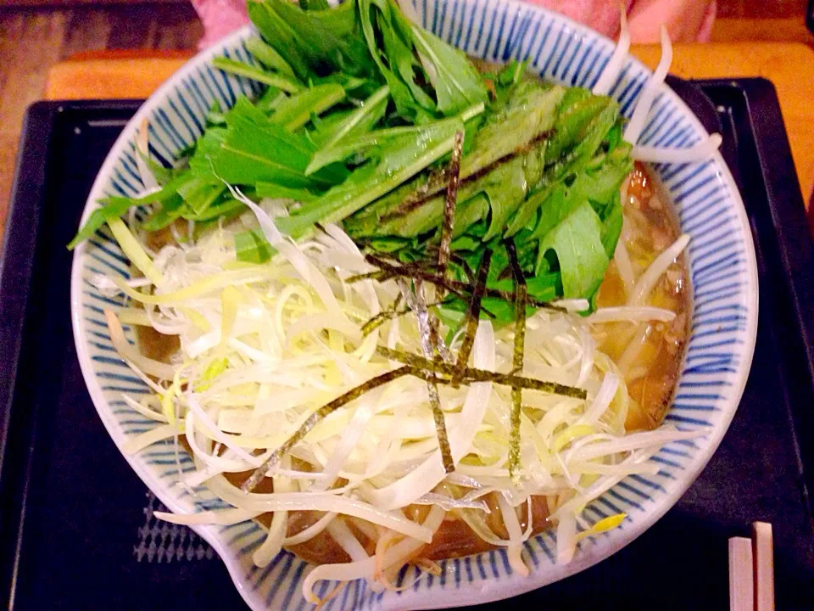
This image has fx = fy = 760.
Prompt: From the camera, how far is pixel (108,273)?
Response: Estimated at 0.233 meters.

Prompt: From where this photo was taken, how far away is pixel (342,65)?
Response: Pixel (342,65) sits about 0.238 meters away.

Prompt: Estimate the real-world distance between the green mizuna leaf located at (577,251) and the shredded nori strip located at (517,360).
Response: It's about 0.035 meters.

Prompt: Tell me how far into the scene the shredded nori strip located at (517,360) sits, measured from the camera.
Response: Roughly 0.217 meters.

Prompt: What's the as-the-crow-flies distance from pixel (434,195) to pixel (342,65)?
Response: Roughly 0.055 meters in a straight line.

Prompt: What's the camera's distance to pixel (517,14)?
Response: Pixel (517,14) sits about 0.240 meters away.

Prompt: How far is pixel (517,14) located from pixel (108,273)?
Response: Close to 0.151 meters.

